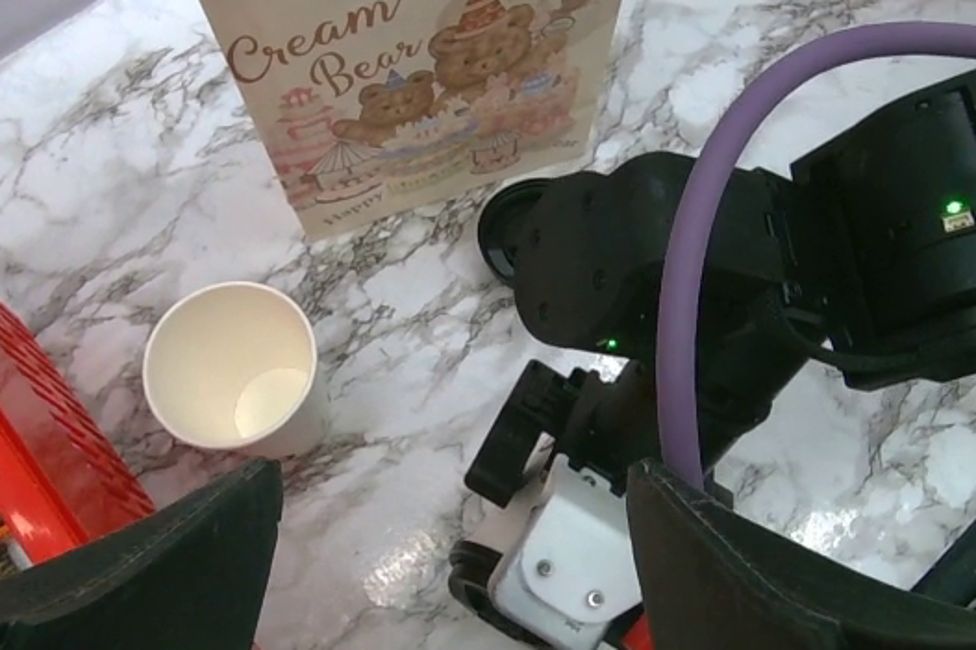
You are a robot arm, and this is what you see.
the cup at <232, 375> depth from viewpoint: 0.438 m
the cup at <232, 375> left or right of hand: Left
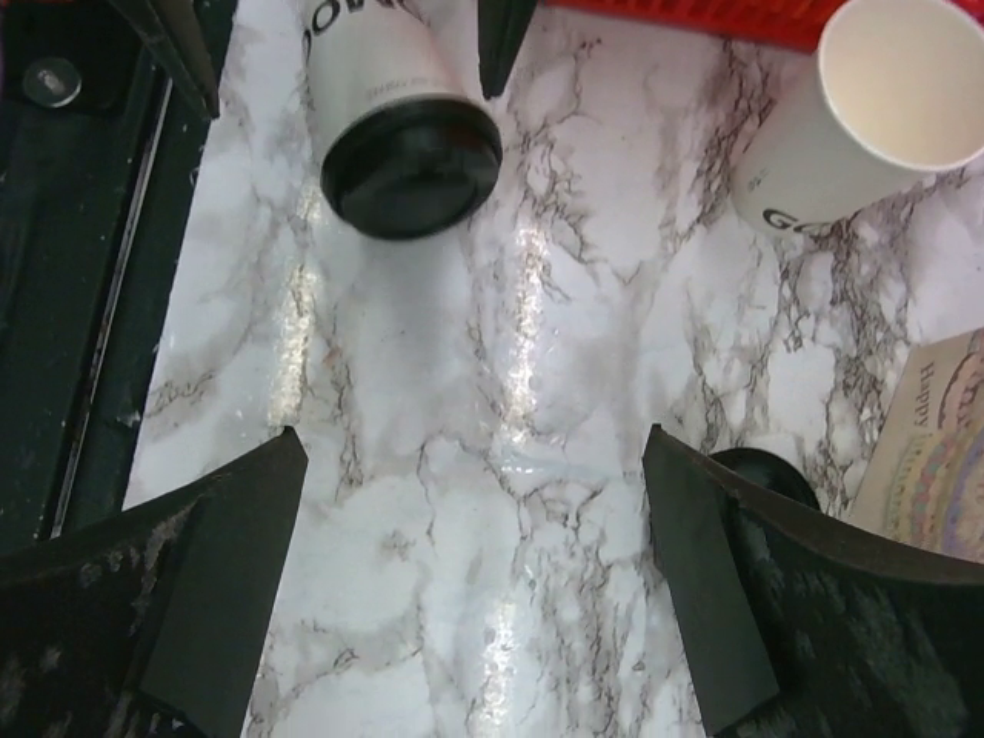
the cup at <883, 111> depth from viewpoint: 0.312 m
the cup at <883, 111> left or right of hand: Right
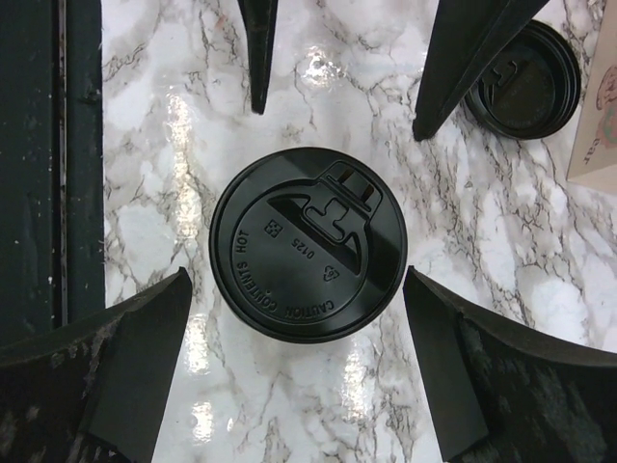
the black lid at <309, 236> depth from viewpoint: 0.162 m
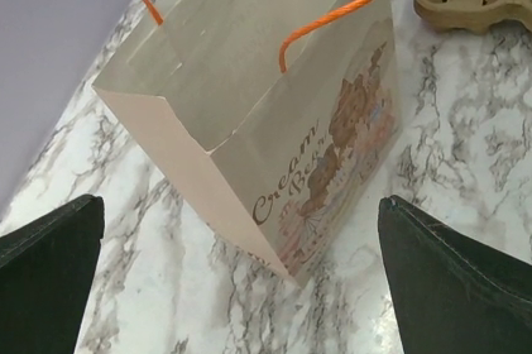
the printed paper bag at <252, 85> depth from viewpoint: 0.473 m
